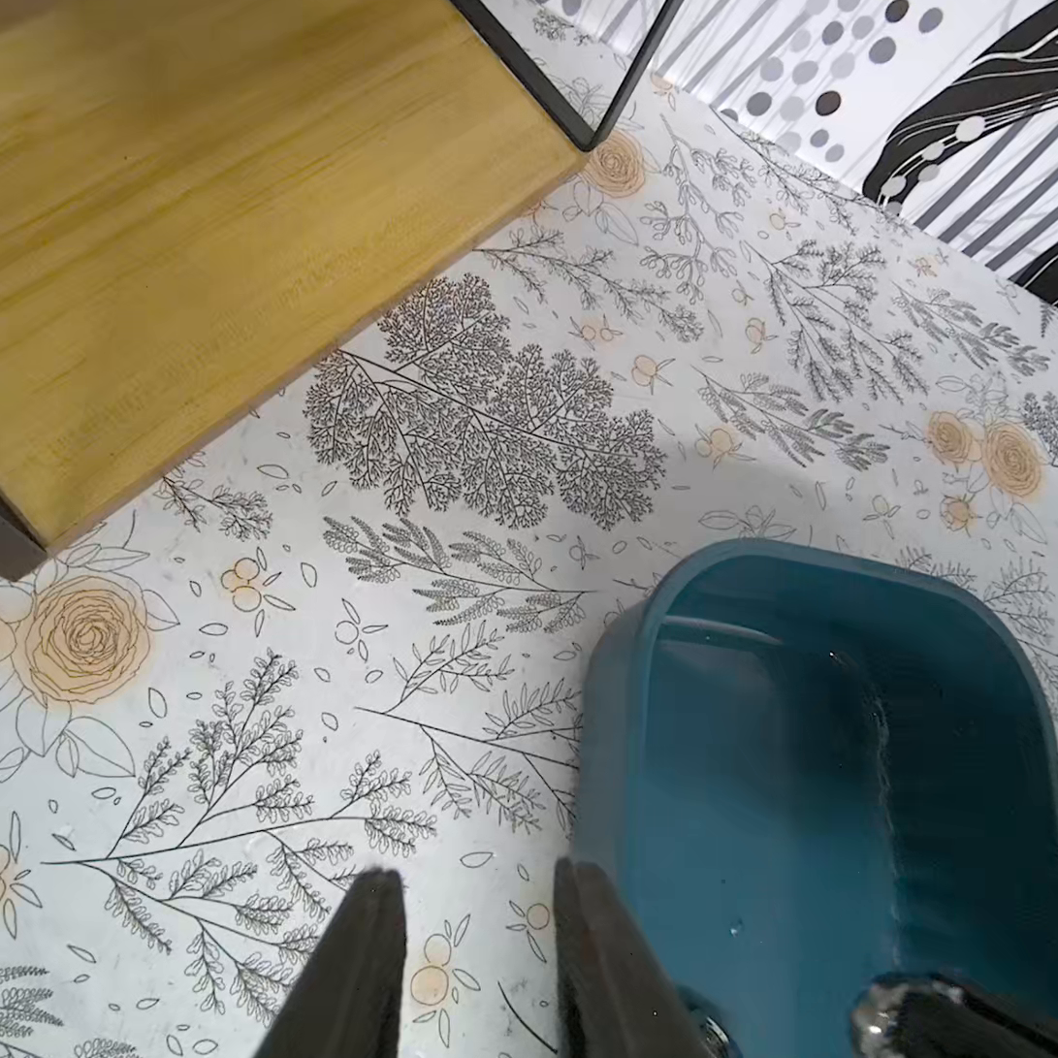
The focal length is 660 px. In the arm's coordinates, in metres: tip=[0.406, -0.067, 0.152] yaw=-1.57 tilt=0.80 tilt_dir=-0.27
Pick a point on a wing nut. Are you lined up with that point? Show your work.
Wing nut: pixel (876, 1009)
Where the gripper would land if lowered straight down: (358, 800)
Error right in the image ~ 0.126 m
Error up in the image ~ -0.044 m
Image right, in the arm's axes = (cos(yaw), sin(yaw)) = (cos(-1.57), sin(-1.57)) = (0.001, -1.000)
Image up, in the arm's axes = (-sin(yaw), cos(yaw)) = (1.000, 0.001)
Move = error right * image right + error up * image up = 0.126 * (0.001, -1.000) + (-0.044) * (1.000, 0.001) = (-0.044, -0.126) m
Goal = tip + move = (0.406, -0.067) + (-0.044, -0.126) = (0.362, -0.193) m
Distance to move = sqrt((-0.044)**2 + (-0.126)**2) = 0.133 m
Lined up (within 0.02 m)? 0.133 >= 0.02, so no
